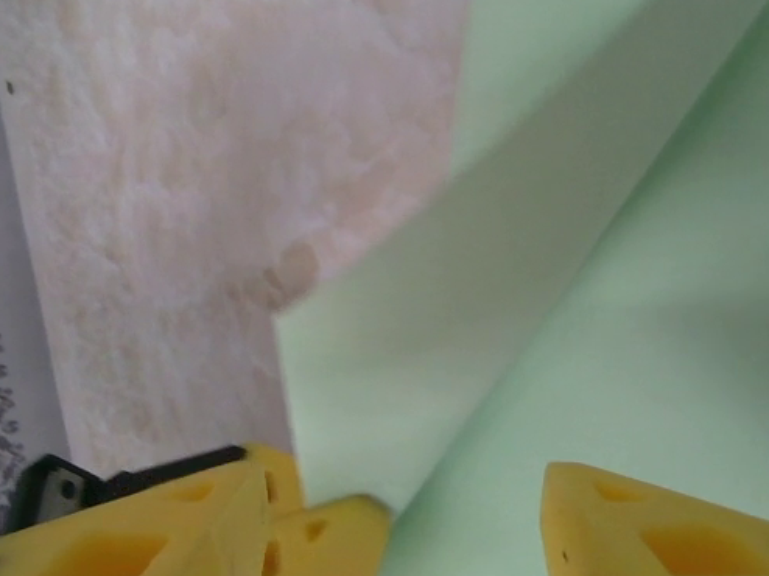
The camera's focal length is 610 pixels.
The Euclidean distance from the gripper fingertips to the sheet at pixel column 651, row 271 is 6.2cm.
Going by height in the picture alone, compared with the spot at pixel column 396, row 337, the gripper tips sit lower.
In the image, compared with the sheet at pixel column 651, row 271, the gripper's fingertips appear lower.
